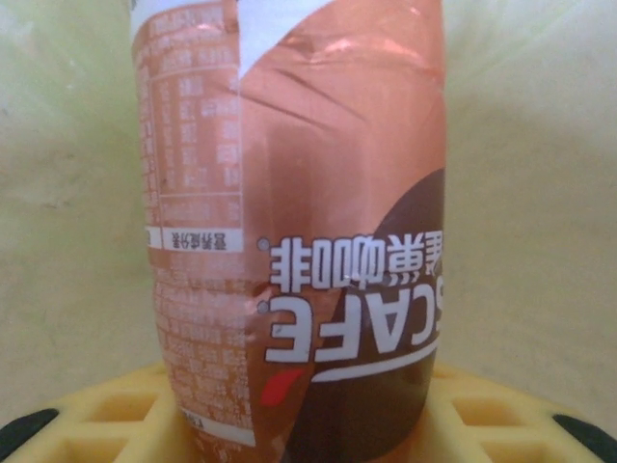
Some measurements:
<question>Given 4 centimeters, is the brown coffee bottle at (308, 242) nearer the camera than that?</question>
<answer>Nope</answer>
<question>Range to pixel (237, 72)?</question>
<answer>5 centimeters</answer>
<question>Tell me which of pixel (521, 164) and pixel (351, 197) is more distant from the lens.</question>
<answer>Pixel (521, 164)</answer>
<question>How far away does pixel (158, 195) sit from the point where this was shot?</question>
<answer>6 centimeters</answer>
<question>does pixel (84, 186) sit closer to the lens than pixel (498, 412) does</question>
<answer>Nope</answer>
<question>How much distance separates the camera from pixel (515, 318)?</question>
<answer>18 centimeters</answer>
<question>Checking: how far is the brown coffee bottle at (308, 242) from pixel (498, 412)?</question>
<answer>5 centimeters</answer>
